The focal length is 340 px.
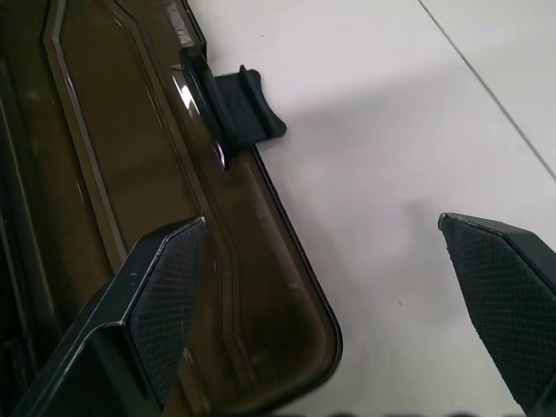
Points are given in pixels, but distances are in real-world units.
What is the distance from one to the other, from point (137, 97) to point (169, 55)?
26mm

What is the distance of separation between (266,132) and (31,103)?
0.09 m

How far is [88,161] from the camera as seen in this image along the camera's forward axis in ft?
0.40

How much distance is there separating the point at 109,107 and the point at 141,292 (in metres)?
0.10

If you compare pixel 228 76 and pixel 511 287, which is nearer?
pixel 511 287

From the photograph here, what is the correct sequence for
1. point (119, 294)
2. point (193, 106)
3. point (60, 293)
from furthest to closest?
point (193, 106) → point (60, 293) → point (119, 294)

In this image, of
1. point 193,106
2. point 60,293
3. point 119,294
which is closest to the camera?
point 119,294

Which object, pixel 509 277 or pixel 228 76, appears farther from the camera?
pixel 228 76

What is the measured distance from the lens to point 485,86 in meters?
0.18

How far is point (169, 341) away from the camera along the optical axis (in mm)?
72

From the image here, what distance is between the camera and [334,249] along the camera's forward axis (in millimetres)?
129

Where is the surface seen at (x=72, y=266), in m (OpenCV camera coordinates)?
(-0.065, 0.019, 0.106)

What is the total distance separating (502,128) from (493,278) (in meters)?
0.13

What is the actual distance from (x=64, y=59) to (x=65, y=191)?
0.06m

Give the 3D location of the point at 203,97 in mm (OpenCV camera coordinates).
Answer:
(-28, -42, 130)

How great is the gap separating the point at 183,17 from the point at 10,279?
12.8 centimetres

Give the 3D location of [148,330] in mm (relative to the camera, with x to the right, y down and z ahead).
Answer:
(-24, 23, 64)

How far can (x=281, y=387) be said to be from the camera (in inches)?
4.07

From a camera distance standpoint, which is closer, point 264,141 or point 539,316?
point 539,316

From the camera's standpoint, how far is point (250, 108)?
0.457ft

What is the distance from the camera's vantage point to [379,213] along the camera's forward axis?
0.456ft

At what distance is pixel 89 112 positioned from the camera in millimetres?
130

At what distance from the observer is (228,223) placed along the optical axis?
4.78 inches
